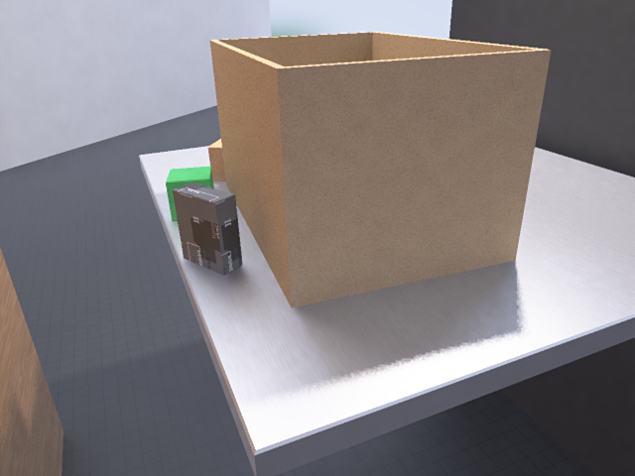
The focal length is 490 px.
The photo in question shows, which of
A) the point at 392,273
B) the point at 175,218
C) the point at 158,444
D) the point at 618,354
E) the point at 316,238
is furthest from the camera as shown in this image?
the point at 158,444

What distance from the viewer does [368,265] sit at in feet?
1.58

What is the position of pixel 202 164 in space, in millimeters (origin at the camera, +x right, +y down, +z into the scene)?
(-212, -137, 908)

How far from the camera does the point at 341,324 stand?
0.45 metres

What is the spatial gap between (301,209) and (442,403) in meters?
0.20

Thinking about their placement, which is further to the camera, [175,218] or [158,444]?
[158,444]

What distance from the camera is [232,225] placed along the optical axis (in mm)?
524

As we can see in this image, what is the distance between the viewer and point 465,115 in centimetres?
44.9

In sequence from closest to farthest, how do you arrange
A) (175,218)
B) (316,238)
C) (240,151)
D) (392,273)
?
(316,238) < (392,273) < (240,151) < (175,218)

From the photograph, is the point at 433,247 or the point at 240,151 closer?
the point at 433,247

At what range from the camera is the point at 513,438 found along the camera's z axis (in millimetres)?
1106

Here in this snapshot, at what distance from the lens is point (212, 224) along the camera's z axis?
20.12 inches

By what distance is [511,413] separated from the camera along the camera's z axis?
117.4 cm

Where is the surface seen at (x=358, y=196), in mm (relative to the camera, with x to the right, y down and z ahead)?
(38, -38, 447)

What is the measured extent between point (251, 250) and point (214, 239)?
0.246 feet

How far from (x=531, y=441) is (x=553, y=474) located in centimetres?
8.5

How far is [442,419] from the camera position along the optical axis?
1161mm

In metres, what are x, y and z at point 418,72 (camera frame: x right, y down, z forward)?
(0.086, -0.140, 0.417)

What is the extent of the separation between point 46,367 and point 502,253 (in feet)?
4.32

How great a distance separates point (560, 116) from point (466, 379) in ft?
2.37

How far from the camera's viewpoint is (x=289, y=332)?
438mm

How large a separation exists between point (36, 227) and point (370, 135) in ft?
7.42

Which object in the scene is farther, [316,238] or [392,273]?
[392,273]
